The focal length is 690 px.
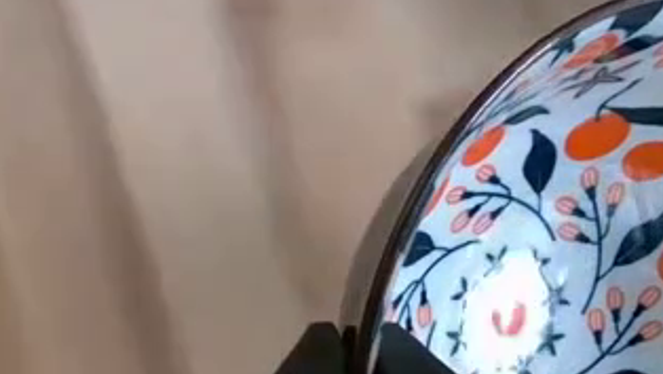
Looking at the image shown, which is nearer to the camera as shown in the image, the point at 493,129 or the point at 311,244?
the point at 493,129

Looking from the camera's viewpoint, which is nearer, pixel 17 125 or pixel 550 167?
pixel 550 167

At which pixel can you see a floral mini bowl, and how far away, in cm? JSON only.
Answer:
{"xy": [661, 254], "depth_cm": 14.9}

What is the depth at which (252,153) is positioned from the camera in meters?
0.202

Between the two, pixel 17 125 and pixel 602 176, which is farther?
pixel 17 125

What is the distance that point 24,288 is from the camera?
0.658ft

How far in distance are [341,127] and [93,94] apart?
0.243 feet

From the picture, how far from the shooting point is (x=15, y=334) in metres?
0.200

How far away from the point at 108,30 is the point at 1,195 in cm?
5.9

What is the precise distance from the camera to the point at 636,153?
142mm

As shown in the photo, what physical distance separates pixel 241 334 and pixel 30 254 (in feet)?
0.225

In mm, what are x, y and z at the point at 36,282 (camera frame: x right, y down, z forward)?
(-89, 29, 201)

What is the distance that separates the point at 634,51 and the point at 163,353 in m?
0.148

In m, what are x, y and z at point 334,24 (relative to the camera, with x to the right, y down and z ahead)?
(0.001, -0.047, 0.203)

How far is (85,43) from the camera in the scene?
202 millimetres

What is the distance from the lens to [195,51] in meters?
0.202

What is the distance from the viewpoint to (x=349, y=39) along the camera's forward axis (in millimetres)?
203

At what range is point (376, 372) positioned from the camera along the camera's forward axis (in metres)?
0.085
